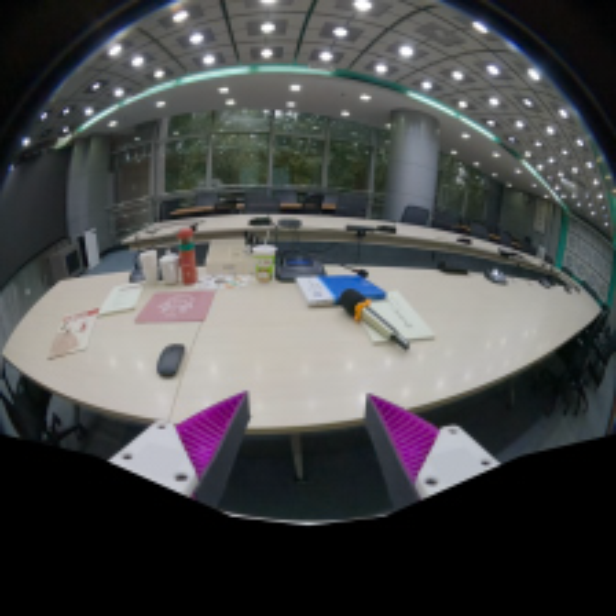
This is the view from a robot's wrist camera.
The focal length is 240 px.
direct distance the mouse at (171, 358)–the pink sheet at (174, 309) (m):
0.285
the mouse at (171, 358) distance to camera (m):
0.480
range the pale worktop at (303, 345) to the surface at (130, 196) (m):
5.977
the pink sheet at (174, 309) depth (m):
0.709
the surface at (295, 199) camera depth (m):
4.796
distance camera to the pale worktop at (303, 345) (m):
0.605
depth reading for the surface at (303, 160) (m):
4.876
